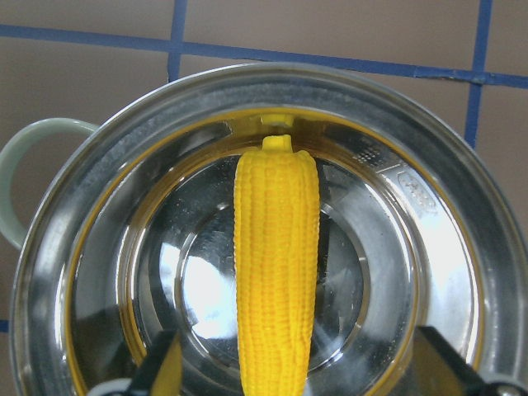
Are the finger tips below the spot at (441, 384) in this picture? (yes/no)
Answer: No.
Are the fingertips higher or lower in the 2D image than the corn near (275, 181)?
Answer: Lower.
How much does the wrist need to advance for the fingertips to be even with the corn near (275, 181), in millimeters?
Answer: About 52 mm.
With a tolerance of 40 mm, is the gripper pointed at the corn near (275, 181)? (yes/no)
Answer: No
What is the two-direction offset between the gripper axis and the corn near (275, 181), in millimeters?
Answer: Left 7 mm, then up 63 mm.
